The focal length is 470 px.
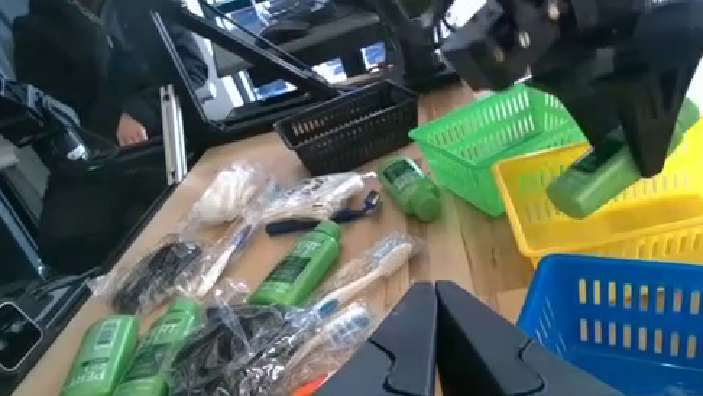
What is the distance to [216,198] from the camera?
0.510 metres

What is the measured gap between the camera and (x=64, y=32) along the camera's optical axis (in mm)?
1400

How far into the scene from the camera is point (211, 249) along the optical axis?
43.8cm

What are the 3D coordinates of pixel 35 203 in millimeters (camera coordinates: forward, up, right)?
(2341, -27, -1479)

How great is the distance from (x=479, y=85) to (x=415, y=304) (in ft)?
0.558

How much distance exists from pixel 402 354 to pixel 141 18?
72.2 centimetres

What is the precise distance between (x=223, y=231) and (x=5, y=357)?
0.199 m

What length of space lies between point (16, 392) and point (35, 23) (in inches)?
53.76

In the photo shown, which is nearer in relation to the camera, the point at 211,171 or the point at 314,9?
the point at 211,171

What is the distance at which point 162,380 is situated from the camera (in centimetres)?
30.1

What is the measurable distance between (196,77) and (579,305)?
67.7 cm

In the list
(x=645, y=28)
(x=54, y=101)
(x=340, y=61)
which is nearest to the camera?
(x=645, y=28)

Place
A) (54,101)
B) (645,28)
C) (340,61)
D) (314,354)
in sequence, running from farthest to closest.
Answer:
(340,61), (54,101), (314,354), (645,28)

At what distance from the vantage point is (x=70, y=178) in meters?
0.844

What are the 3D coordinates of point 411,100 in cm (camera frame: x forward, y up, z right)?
(52.3, 10.8, 6.8)

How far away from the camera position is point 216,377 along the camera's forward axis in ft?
0.912

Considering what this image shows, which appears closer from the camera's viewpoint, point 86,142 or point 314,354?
point 314,354

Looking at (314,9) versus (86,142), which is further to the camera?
(314,9)

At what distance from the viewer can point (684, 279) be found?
190 millimetres

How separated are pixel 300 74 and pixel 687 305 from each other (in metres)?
0.608

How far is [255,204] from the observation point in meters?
0.488

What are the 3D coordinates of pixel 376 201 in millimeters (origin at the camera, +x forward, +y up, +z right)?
(438, -4, 25)

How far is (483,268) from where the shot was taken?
1.065ft
